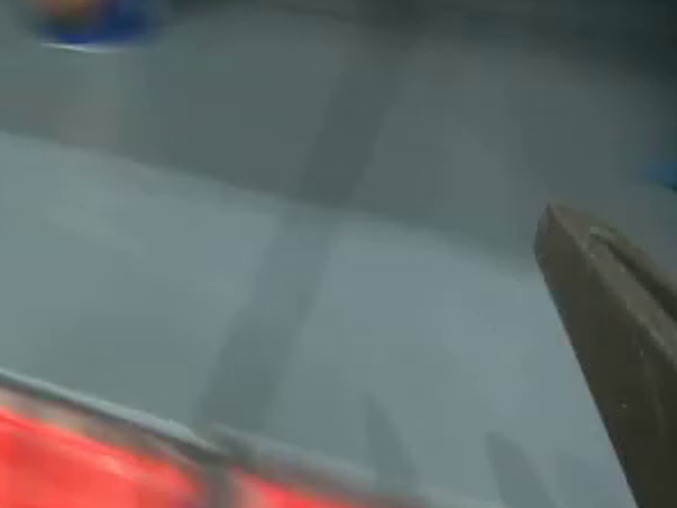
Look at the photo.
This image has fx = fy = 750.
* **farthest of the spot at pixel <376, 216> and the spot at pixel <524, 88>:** the spot at pixel <524, 88>
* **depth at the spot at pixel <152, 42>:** 40.4 centimeters
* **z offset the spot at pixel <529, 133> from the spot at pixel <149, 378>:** 12.4 centimeters
